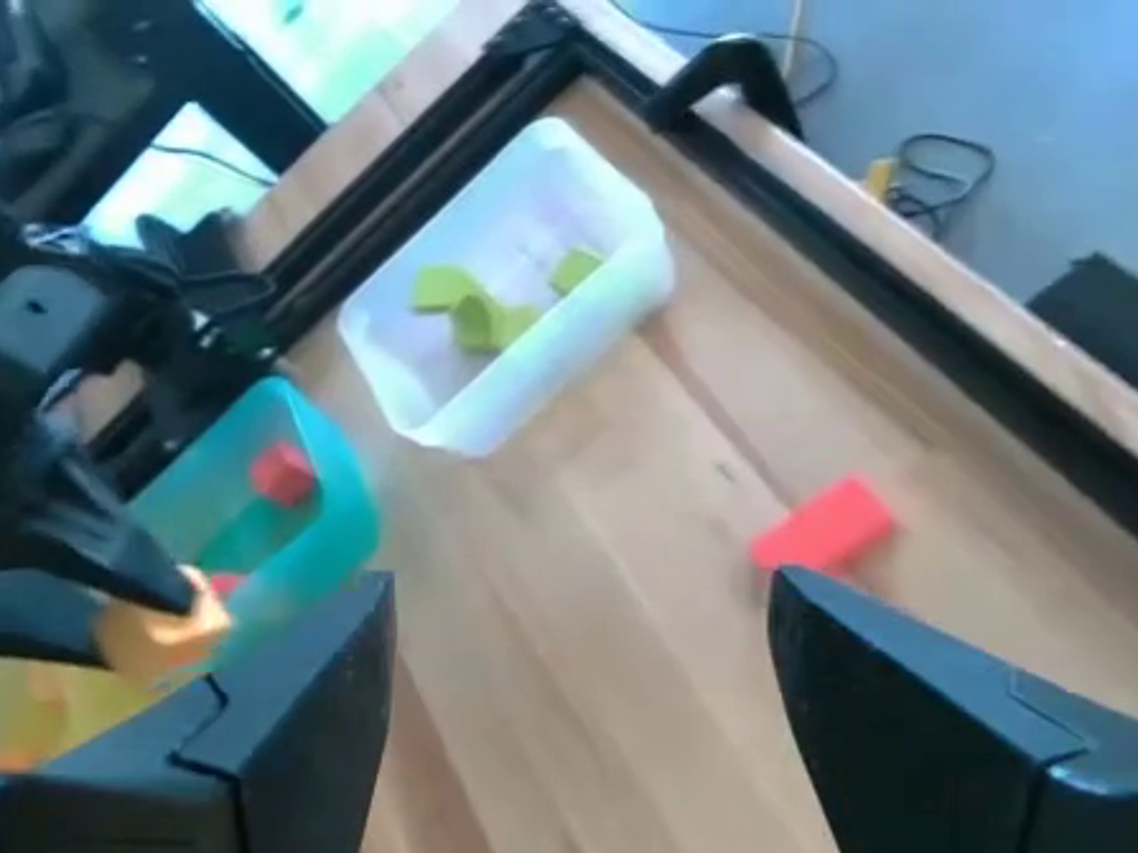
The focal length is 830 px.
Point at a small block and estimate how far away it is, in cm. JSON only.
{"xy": [838, 523], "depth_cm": 37.9}
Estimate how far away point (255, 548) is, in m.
0.588
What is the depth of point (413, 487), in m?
0.536
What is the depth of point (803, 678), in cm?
9.5
